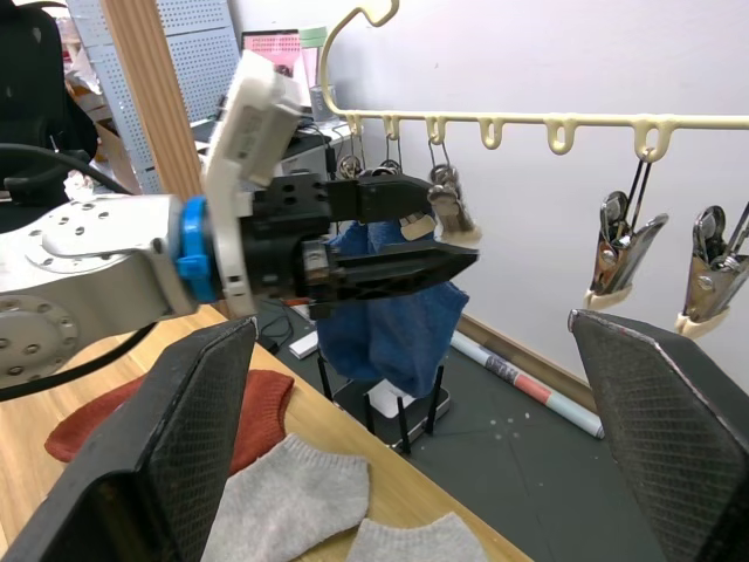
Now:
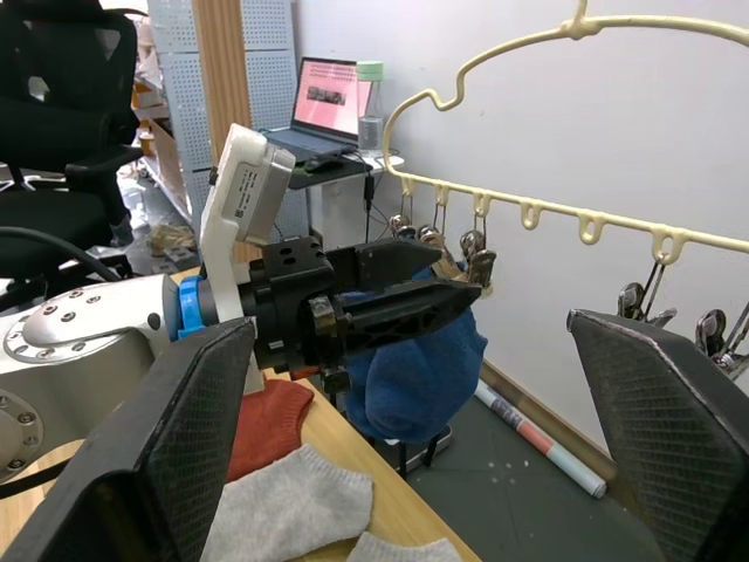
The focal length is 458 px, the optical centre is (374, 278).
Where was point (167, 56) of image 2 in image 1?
[97, 49]
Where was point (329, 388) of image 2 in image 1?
moved
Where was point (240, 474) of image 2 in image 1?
hidden
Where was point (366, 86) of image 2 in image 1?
[312, 53]
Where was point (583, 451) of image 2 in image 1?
[581, 395]
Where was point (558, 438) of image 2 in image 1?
[555, 385]
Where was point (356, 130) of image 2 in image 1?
[309, 102]
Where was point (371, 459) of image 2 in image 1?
[363, 439]
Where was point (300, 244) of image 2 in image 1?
moved
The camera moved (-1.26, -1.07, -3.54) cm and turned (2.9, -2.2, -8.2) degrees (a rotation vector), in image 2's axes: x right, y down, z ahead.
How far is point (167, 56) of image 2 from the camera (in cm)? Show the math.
In image 1: (97, 49)
Lens distortion: small
Corrected for the turn = (97, 49) rotated by (-2.9, 2.2, 8.2) degrees = (159, 48)
Shift in x = 159 - 167 = -8 px, too small to triangulate
Depth by eye ≈ 141.5 cm
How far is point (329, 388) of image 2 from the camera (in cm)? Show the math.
In image 1: it moved, so can't triangulate
Depth by eye ≈ 21.0 cm
